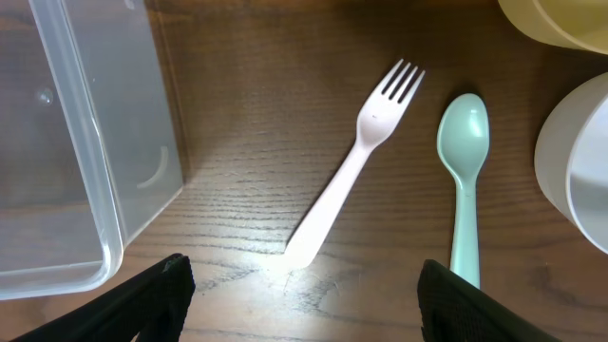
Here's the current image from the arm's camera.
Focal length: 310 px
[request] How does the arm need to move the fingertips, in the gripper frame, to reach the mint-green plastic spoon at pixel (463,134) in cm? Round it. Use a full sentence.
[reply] 10 cm to the right, 1 cm up and 12 cm forward to get there.
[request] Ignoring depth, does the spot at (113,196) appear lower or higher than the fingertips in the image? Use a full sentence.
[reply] The spot at (113,196) is higher in the image.
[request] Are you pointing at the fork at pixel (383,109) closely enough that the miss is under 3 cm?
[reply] no
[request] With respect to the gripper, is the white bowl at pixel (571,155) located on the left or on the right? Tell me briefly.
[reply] For the white bowl at pixel (571,155), it's right.
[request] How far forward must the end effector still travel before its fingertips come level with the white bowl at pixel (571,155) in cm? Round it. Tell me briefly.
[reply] 8 cm more.
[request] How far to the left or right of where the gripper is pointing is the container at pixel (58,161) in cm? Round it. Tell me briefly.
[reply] Estimate: 18 cm to the left.
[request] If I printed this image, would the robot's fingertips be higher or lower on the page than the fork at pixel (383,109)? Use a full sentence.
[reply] In the image, the robot's fingertips appear lower than the fork at pixel (383,109).
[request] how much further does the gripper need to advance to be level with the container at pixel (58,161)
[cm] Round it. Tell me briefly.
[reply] About 13 cm along the axis.
